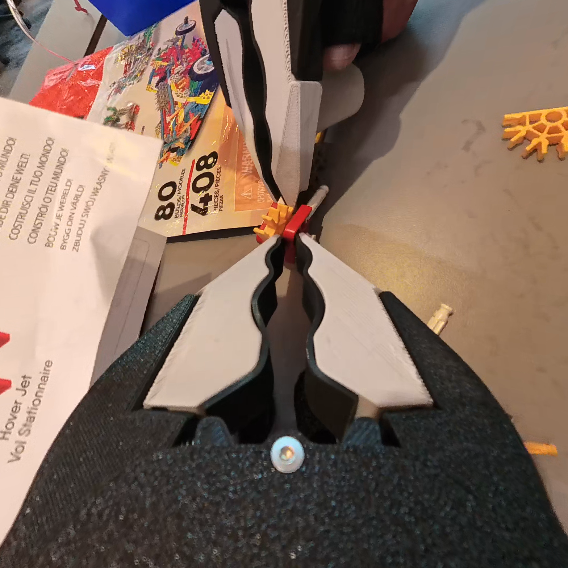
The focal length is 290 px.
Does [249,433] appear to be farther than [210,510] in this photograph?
Yes

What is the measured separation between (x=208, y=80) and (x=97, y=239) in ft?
0.714

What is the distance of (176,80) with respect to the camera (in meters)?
0.248

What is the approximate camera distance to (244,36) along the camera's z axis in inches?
5.09

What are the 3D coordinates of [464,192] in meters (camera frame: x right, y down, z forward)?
(0.092, -0.046, 0.142)

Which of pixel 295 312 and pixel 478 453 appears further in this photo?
pixel 295 312

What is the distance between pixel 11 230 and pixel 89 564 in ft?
0.224

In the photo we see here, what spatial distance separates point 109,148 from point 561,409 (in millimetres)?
176

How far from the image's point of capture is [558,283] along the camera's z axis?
4.68 inches

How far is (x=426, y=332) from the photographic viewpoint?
0.080m

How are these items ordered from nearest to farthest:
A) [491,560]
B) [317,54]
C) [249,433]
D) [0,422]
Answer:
[491,560]
[0,422]
[317,54]
[249,433]

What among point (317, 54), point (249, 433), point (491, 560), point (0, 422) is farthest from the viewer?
point (249, 433)

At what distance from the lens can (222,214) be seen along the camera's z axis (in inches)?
7.47

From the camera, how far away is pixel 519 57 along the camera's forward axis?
144mm

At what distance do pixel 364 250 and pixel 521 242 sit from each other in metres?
0.069

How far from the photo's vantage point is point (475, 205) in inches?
5.45

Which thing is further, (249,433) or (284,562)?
(249,433)

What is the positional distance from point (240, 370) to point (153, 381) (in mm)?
20

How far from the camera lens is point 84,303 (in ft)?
0.229

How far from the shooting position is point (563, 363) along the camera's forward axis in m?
0.113

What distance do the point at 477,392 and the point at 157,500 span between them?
2.61 inches

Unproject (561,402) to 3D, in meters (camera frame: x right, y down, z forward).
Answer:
(0.107, 0.046, 0.111)

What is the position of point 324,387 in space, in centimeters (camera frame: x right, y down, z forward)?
(1.0, 2.5, 7.1)
